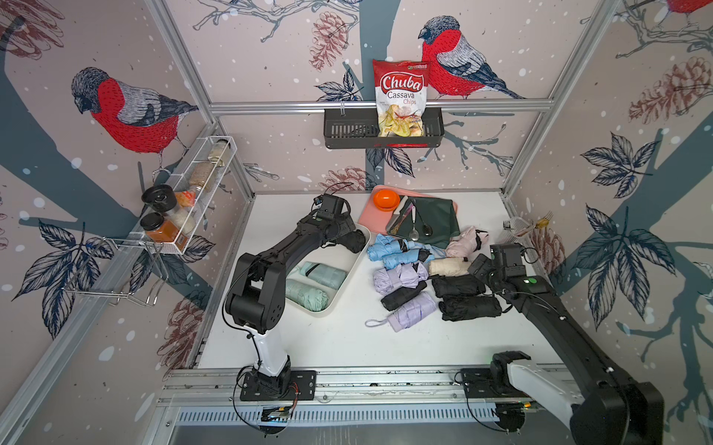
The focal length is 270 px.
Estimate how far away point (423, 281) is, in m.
0.909
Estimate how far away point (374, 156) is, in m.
1.157
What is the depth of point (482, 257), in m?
0.779
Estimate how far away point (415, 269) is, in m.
0.906
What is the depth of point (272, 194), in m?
1.257
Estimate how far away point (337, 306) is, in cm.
89.8
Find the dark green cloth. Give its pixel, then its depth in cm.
(434, 221), 110.5 cm
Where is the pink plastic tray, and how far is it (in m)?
(377, 188), 1.238 m
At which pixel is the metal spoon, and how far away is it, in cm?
(413, 234), 107.8 cm
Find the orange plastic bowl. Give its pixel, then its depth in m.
(384, 200), 1.145 m
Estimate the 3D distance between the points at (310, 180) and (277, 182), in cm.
15.2
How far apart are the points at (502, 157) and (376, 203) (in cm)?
59.0
